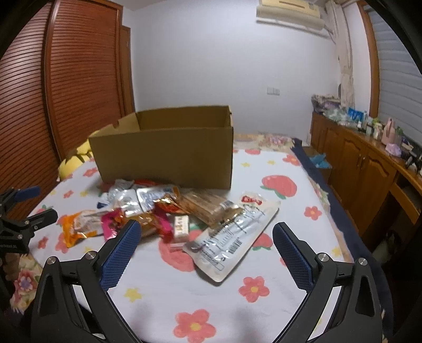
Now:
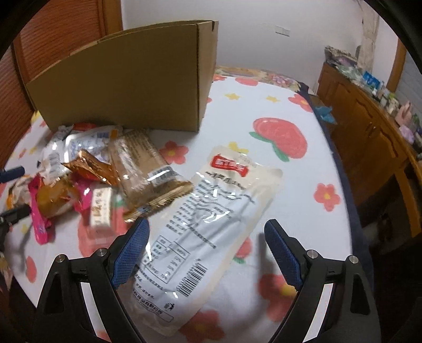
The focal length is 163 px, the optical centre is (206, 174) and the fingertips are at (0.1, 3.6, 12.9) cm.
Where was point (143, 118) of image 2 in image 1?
[196, 180]
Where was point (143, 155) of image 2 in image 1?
[211, 197]
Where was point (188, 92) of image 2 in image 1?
[227, 166]
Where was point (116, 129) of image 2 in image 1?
[176, 187]
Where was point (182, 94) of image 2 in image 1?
[223, 167]
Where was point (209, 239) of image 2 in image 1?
[243, 229]
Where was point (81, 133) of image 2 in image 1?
[150, 188]
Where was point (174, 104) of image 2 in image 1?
[218, 173]
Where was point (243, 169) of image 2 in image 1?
[259, 201]
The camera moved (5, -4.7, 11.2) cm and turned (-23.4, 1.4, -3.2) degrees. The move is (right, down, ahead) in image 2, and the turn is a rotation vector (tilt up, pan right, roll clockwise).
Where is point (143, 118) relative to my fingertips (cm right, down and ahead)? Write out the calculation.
In image 1: (196, 180)
Lens distortion: too large to triangulate
Estimated depth ≈ 17.3 cm
Right of the camera ≈ -7.4 cm
Down from the camera ≈ -6.7 cm
From the fingertips = (right, down, depth) − fingertips = (-7.4, -6.7, 17.3) − (0.1, 3.6, 12.9) = (-7.5, -10.3, 4.4) cm
Would the fingertips close on that exact spot? no
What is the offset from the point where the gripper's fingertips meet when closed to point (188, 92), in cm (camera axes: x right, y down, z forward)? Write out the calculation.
In image 1: (227, 166)
Lens distortion: small
Without the rotation = (227, 166) rotated by (23.4, -1.4, 3.2) degrees = (227, 95)
Disparity in x = 227 − 188 = 39 px
Pixels from centre = 227 − 206 = 21 px
Depth = (focal length × move right − pixels from centre × move ahead) ÷ disparity = (163 × 5 − 21 × 11.2) ÷ 39 = (815 − 235.2) ÷ 39 = 579.8 ÷ 39 = 14.9 cm
Right of the camera ≈ -1.9 cm
Down from the camera ≈ -8.3 cm
From the fingertips = (right, down, depth) − fingertips = (-1.9, -8.3, 14.9) − (0.1, 3.6, 12.9) = (-2.0, -11.9, 2.0) cm
Would the fingertips close on that exact spot? no
